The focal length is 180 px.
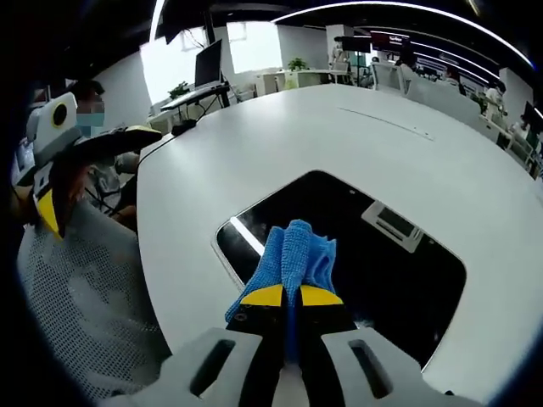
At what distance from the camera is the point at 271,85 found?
152.95 inches

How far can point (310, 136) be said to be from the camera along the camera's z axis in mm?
325

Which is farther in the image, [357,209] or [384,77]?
[384,77]

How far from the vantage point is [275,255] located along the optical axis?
0.130m

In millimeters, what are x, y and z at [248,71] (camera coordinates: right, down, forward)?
(-920, -3640, 3755)

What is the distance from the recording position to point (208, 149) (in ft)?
1.131

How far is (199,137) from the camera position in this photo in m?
0.419

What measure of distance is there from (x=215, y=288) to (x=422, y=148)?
1.369 ft

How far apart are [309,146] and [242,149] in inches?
4.81

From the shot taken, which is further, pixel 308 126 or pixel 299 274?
pixel 308 126

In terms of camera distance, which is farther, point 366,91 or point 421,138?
point 366,91

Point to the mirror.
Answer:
(399,280)

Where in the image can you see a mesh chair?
[75,288]

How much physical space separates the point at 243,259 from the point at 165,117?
7.517ft

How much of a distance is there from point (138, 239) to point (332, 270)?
0.807 feet

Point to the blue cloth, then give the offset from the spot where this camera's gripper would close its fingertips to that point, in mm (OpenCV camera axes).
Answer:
[293, 254], offset (-4, -23, -12)

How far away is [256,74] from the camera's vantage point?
3.888m

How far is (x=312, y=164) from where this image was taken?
0.250 m

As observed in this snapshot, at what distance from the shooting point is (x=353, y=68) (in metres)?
2.888

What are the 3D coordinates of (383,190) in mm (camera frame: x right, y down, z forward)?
(126, -20, 196)
